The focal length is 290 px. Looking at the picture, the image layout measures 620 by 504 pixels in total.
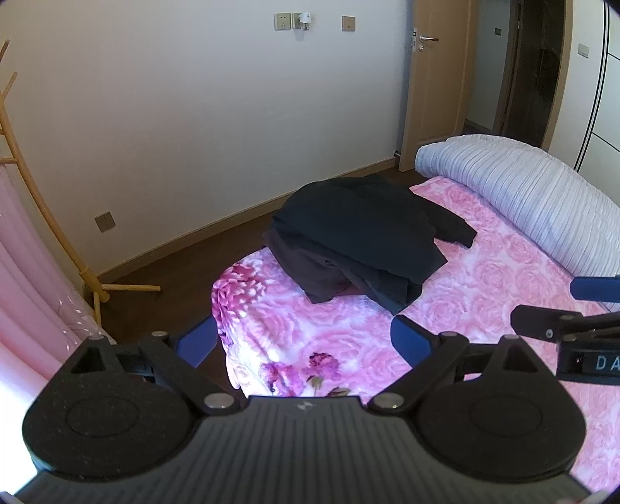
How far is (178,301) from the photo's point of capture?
101.9cm

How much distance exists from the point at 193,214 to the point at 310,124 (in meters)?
0.65

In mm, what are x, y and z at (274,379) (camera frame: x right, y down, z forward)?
(-54, 198, 442)

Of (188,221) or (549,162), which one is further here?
(188,221)

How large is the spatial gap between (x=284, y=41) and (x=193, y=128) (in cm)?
49.7

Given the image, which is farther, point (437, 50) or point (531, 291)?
point (437, 50)

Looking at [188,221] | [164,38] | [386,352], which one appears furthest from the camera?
[188,221]

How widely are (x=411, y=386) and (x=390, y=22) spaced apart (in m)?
1.58

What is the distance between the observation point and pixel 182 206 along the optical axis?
1.10 meters

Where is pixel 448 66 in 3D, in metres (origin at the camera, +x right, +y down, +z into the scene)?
(0.817, -1.109, 1.269)

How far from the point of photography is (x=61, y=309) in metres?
0.48

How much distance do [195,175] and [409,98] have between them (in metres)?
1.12

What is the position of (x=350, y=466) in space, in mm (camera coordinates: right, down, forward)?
(8, 38, 43)

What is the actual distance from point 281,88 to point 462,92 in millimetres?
1240

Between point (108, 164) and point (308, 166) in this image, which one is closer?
point (108, 164)

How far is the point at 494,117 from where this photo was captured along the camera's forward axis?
1766 mm

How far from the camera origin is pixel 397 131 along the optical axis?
1.51m

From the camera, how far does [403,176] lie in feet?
5.39

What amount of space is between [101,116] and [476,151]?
122.8 centimetres

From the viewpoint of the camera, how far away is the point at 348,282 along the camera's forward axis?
527mm

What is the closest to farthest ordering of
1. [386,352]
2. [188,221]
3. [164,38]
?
[386,352]
[164,38]
[188,221]

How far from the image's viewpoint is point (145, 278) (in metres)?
1.08

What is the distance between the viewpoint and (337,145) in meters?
1.36
